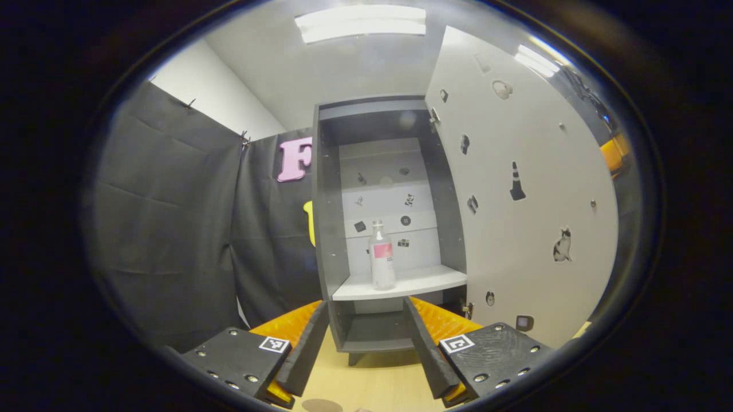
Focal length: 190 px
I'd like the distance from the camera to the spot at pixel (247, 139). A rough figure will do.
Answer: Approximately 121 centimeters.
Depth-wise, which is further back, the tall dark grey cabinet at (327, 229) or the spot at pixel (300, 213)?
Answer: The spot at pixel (300, 213).
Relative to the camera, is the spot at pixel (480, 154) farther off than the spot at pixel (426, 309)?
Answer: Yes.
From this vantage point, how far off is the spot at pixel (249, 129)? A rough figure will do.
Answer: Approximately 167 centimeters.
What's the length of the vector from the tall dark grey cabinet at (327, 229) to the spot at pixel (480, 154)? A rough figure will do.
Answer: Approximately 43 centimeters.
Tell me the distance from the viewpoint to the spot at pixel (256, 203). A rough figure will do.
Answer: Approximately 98 centimeters.
